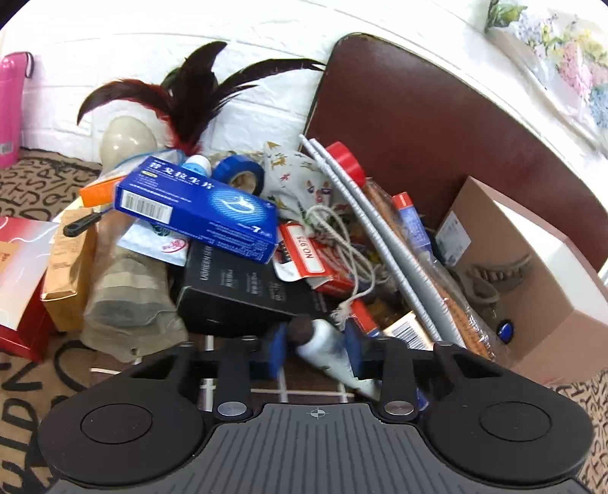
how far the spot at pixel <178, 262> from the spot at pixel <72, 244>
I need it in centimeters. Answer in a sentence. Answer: The straight-line distance between the spot at pixel <178, 262> and the spot at pixel <72, 244> is 7.2 cm.
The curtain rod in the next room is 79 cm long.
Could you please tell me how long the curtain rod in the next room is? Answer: The curtain rod in the next room is 79 cm long.
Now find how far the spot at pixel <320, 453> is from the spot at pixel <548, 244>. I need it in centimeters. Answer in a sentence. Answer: The direct distance between the spot at pixel <548, 244> and the spot at pixel <320, 453> works out to 59.2 cm.
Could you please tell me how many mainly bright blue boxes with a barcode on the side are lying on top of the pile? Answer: Just one
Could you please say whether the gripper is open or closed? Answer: It is open
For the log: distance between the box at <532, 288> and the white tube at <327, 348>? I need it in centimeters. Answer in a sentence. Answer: In the real scene, the box at <532, 288> and the white tube at <327, 348> are separated by 20.7 cm, point to point.
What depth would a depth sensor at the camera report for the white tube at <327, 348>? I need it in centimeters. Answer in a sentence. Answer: The white tube at <327, 348> lies at roughly 14.7 cm from the camera.
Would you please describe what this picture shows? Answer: A black gripper is in front of a cluttered pile of boxes, packets, a coiled white cord and dark feathers, with a brown panel leaning against a white brick-patterned wall behind it.
